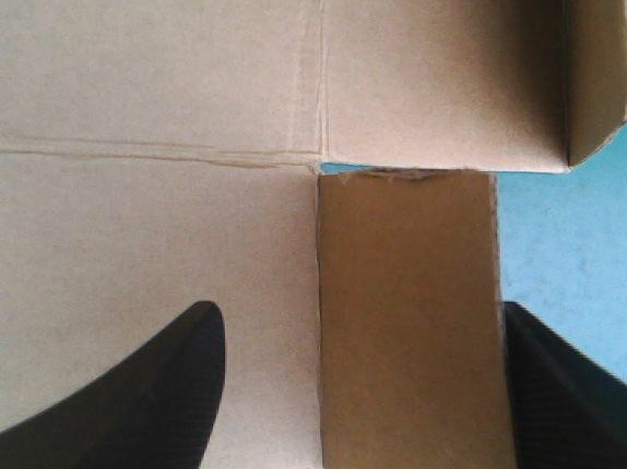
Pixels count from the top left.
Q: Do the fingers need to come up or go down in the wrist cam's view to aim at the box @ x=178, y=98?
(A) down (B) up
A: B
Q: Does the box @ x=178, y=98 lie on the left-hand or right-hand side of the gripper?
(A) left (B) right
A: A
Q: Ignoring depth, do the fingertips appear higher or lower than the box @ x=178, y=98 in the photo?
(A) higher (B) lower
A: B
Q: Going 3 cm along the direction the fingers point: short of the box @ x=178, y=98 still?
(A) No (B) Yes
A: B
